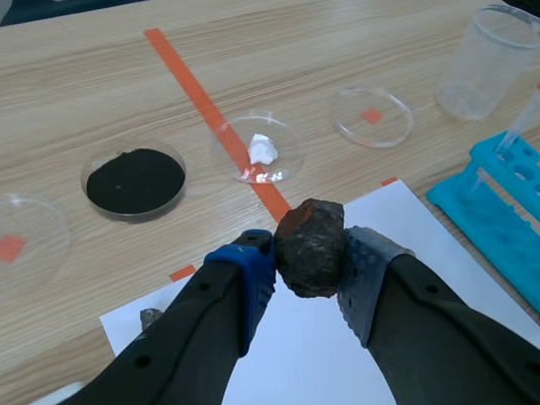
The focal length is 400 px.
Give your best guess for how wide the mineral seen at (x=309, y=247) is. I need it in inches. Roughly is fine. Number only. 1
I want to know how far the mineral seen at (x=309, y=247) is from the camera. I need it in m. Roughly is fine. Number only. 0.13
